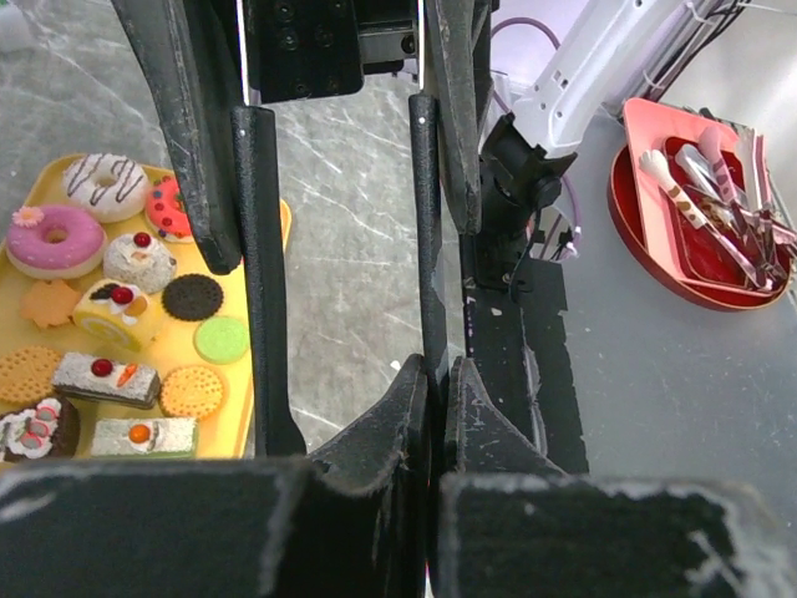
I'm about to grab the white donut at pixel (105, 180). How wide is it (cm)? 7.1 cm
Tell me the distance from the camera to the red donut at pixel (167, 217). (in cm) 48.6 cm
Estimate depth: the pink donut at pixel (56, 237). (in cm) 45.5 cm
